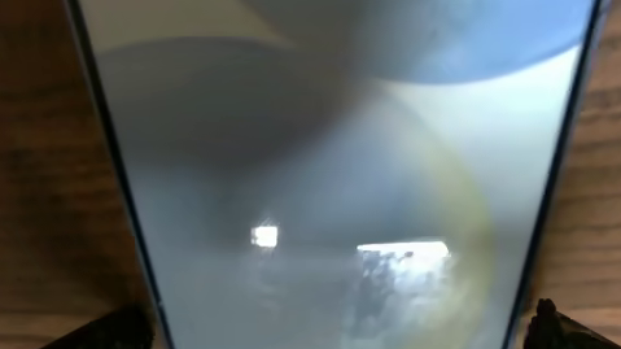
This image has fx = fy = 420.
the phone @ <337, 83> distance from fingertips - 5.8 cm
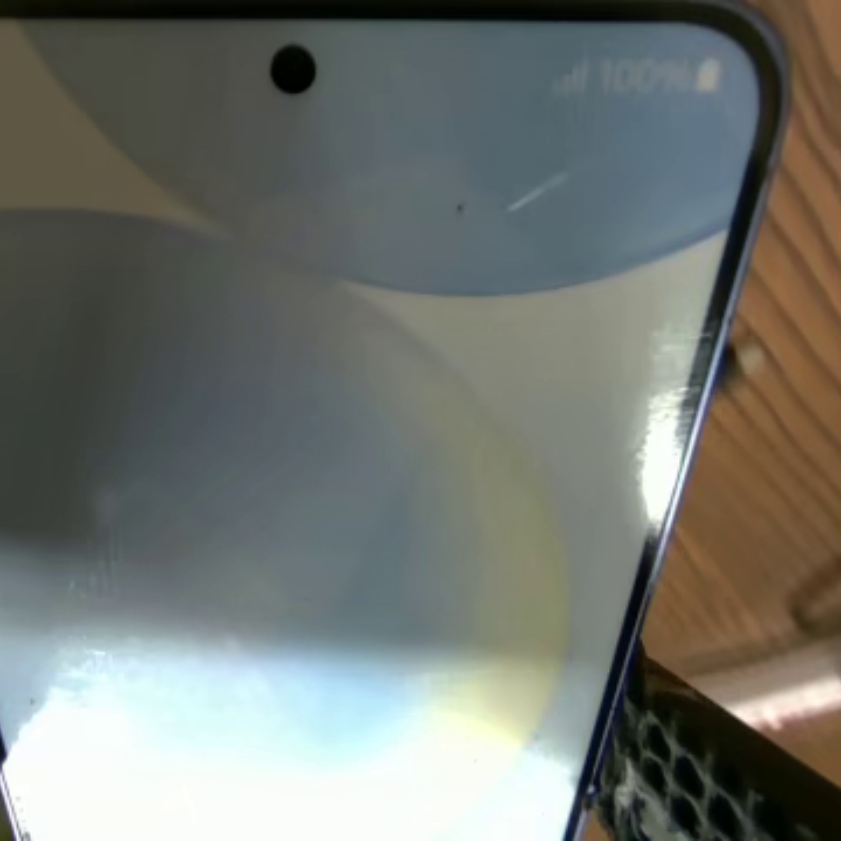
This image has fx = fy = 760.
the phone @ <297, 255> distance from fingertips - 5.7 cm
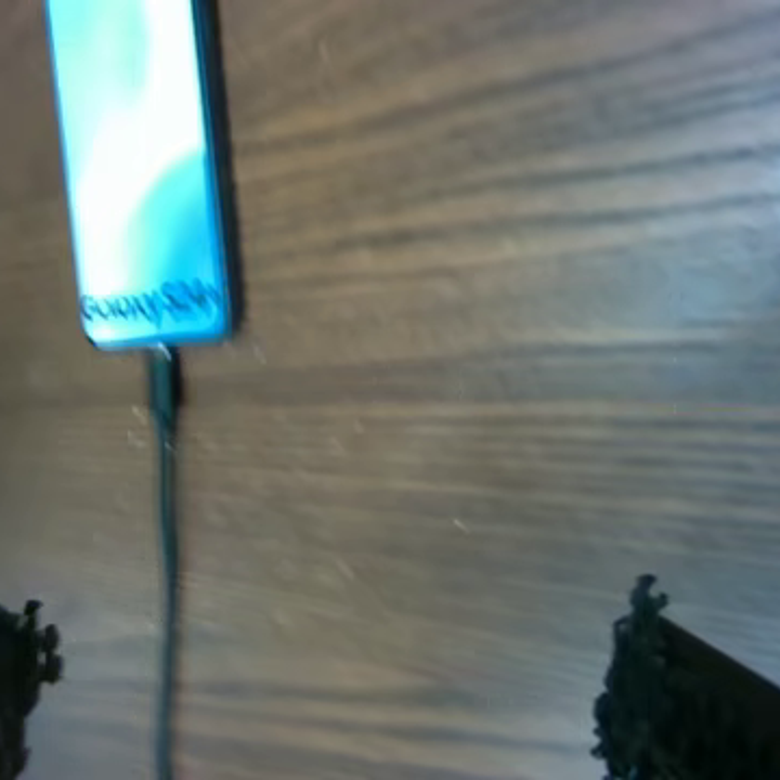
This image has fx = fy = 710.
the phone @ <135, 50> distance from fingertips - 20.0 cm
